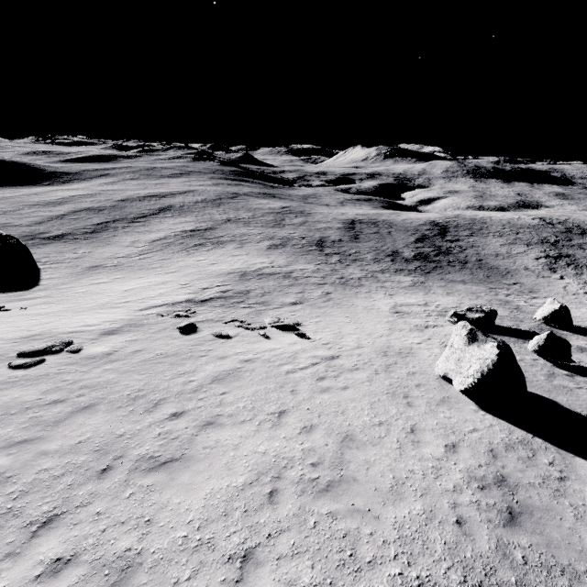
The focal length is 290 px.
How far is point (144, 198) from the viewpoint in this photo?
78.7 m

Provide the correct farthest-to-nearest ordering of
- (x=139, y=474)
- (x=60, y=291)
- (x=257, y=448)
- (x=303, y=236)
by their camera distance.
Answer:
(x=303, y=236), (x=60, y=291), (x=257, y=448), (x=139, y=474)

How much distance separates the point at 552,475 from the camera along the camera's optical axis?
7.75 metres

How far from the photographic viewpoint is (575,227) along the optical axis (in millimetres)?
65812

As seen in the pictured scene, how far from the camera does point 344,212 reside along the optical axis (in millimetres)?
74562

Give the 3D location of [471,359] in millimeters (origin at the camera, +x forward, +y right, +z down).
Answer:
(10648, 6472, 2379)

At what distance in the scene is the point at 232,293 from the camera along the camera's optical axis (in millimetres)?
25156

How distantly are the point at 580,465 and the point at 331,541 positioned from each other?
756cm

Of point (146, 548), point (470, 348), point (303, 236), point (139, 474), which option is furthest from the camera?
point (303, 236)

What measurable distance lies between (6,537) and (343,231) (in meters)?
54.2

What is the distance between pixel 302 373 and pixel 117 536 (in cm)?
752

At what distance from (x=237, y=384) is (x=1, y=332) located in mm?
14294

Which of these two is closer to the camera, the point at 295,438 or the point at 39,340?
the point at 295,438

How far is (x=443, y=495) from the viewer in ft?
22.7

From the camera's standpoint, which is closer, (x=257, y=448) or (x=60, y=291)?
(x=257, y=448)

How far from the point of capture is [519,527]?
636 centimetres

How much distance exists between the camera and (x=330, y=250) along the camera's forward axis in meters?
44.6

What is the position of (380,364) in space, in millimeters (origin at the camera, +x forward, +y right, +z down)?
(13195, 3897, 3196)

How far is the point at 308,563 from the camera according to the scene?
545cm

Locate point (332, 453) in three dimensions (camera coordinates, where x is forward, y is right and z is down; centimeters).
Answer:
(797, 106, 435)

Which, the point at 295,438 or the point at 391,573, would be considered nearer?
the point at 391,573

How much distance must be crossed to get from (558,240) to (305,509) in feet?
237

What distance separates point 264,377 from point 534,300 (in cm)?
3590
